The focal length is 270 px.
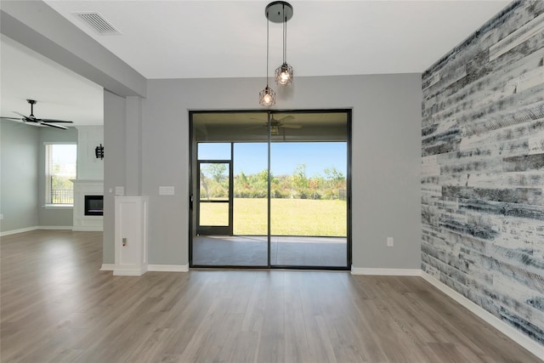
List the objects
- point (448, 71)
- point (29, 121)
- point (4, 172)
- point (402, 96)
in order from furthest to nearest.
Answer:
point (4, 172), point (29, 121), point (402, 96), point (448, 71)

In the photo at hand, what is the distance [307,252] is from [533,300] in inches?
114

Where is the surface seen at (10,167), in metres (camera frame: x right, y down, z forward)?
(-6.60, -0.34, 6.69)

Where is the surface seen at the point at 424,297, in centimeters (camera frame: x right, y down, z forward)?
(173, 131, 300)

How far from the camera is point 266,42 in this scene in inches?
113

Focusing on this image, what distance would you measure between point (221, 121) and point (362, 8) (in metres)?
2.47

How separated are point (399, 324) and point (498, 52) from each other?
262 cm

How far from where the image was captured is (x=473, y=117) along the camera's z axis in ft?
8.87

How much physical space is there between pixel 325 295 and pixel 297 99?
2621 millimetres

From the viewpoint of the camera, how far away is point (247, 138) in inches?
164

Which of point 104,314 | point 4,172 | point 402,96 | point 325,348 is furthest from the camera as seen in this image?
point 4,172

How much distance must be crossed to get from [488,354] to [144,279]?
12.1 ft

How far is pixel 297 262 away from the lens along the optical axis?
161 inches

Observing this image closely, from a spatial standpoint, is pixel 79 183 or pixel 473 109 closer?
pixel 473 109

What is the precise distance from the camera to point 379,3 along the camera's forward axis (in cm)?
226

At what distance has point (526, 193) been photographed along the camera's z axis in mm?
2105

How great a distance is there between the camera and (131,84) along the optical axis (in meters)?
3.53

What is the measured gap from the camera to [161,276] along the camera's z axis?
144 inches

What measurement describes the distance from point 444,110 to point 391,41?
1.08 m

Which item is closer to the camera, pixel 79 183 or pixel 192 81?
pixel 192 81

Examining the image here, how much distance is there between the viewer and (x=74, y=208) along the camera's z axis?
707 centimetres

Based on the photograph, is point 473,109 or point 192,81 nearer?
point 473,109

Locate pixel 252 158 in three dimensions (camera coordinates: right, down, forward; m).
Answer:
(-0.30, -0.36, 4.19)
